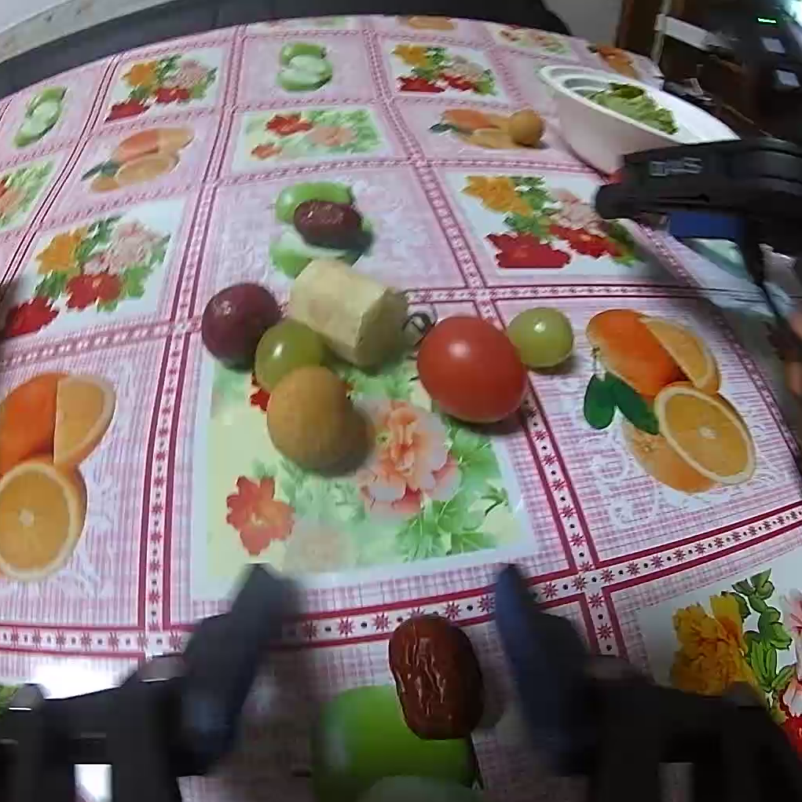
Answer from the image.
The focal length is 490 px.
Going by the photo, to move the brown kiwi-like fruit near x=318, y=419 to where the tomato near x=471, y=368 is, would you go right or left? Right.
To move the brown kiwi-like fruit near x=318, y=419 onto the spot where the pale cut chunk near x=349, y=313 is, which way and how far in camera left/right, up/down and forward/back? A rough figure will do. 1 centimeter right; 3 centimeters up; 1 centimeter forward.
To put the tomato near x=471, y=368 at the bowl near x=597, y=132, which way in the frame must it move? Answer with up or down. Up.
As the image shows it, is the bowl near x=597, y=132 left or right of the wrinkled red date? Right.
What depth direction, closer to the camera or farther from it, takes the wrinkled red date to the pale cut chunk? Farther.
